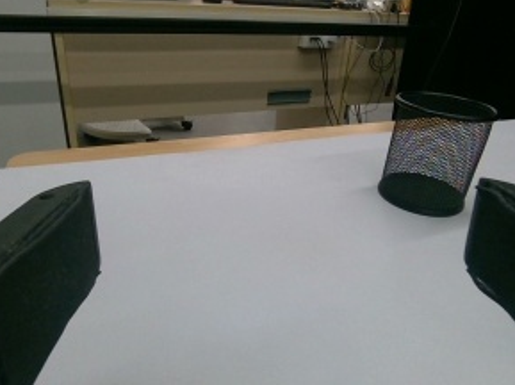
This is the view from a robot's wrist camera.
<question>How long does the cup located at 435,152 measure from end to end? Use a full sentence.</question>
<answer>The physical length of the cup located at 435,152 comes to roughly 12.3 cm.</answer>
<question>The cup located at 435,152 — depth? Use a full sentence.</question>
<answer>The z-distance from the camera to the cup located at 435,152 is 33.9 cm.</answer>
